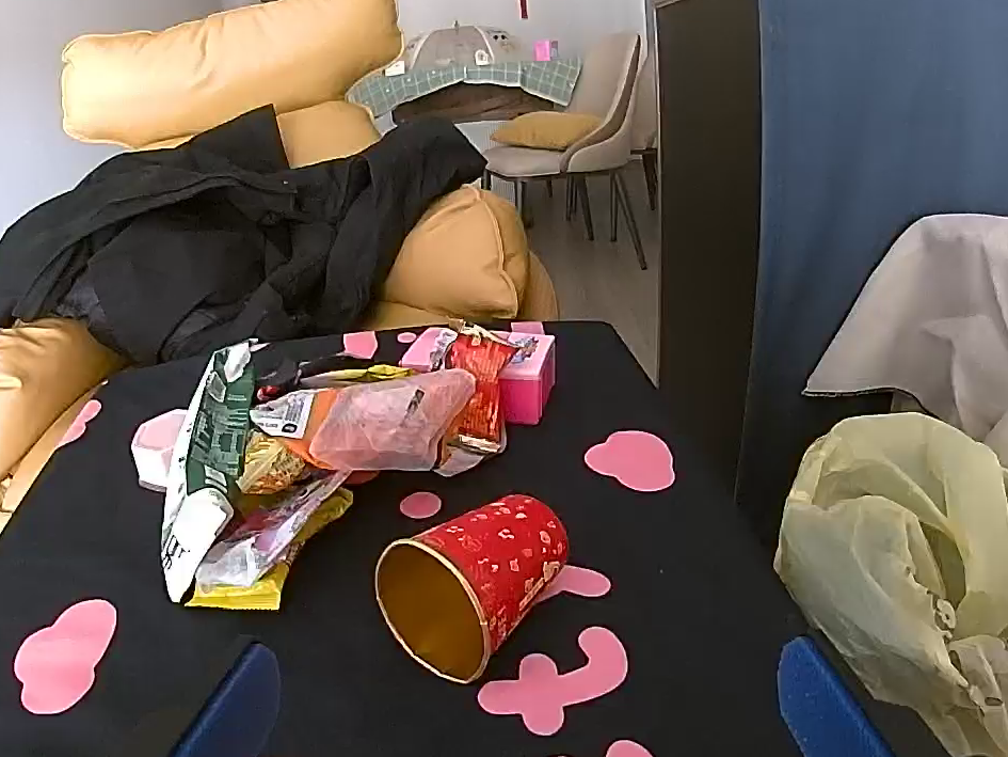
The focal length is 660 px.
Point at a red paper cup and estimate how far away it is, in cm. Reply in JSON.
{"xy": [475, 584], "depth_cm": 27.8}
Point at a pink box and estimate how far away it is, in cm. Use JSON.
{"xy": [528, 371], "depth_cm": 48.3}
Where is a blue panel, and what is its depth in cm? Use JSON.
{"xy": [959, 108], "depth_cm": 46.2}
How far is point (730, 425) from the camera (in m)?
0.731
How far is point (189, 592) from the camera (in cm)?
34.1
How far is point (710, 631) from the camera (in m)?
0.331
